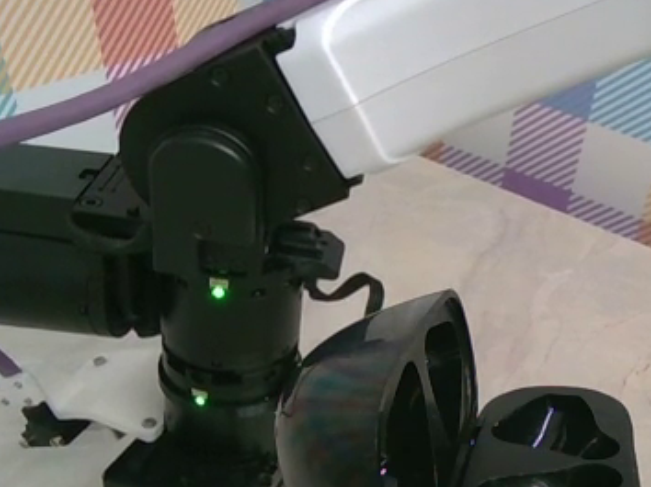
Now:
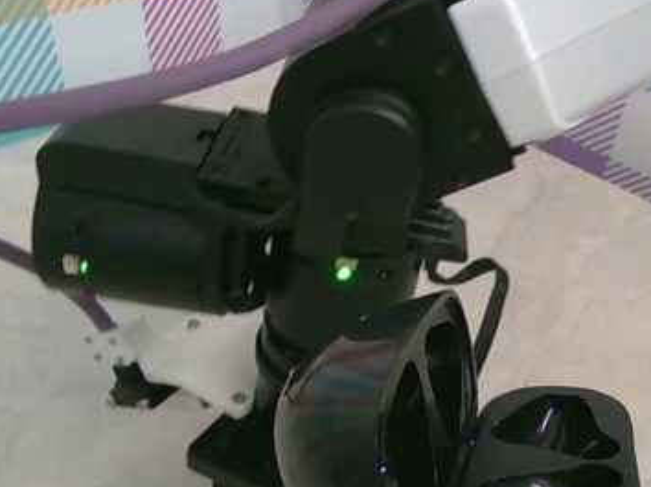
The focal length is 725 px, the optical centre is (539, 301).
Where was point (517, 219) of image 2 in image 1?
[483, 258]
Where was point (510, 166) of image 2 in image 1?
moved
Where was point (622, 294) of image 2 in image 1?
[589, 325]
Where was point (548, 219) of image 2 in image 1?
[514, 256]
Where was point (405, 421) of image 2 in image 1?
on the gripper
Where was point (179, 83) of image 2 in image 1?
moved
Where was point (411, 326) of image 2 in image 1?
on the gripper
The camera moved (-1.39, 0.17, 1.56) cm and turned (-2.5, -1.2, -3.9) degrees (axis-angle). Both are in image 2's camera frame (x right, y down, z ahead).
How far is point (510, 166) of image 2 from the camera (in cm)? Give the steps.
Same point in image 1: it moved, so can't triangulate
Estimated depth: about 22.1 cm
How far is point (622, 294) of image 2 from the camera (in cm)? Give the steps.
Same point in image 1: (589, 325)
Lens distortion: small
Without the rotation = (589, 325) rotated by (2.5, 1.2, 3.9) degrees = (604, 297)
Shift in x = 604 - 622 = -18 px
Pixels from centre = 604 - 539 = 65 px
Depth = (focal length * move right - pixels from centre * move ahead) / shift = (725 * (-1.39) - 65 * 1.56) / (-18) = (-1007.75 - 101.4) / (-18) = -1109.15 / (-18) = 61.6 cm
